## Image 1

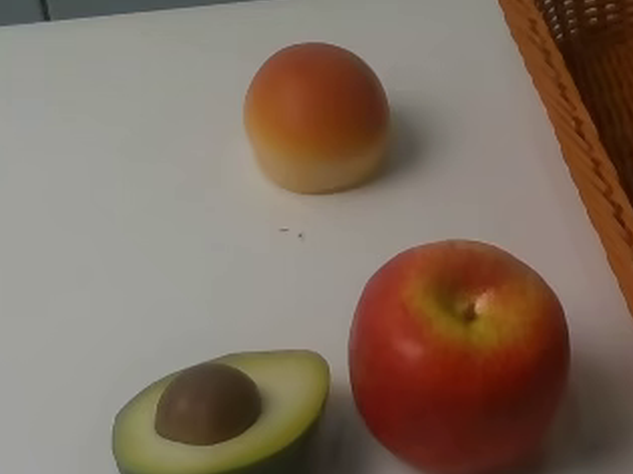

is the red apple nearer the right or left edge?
right
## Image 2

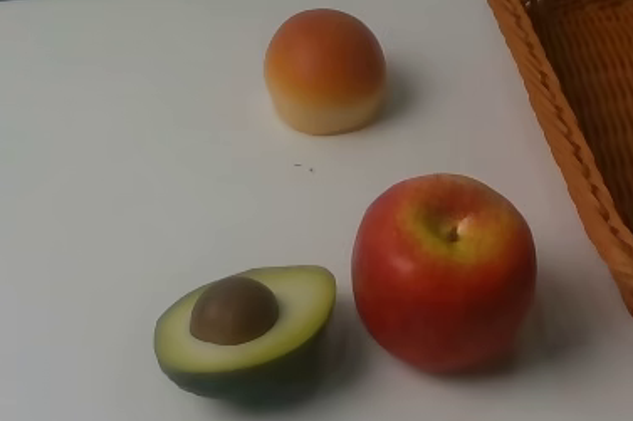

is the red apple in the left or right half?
right
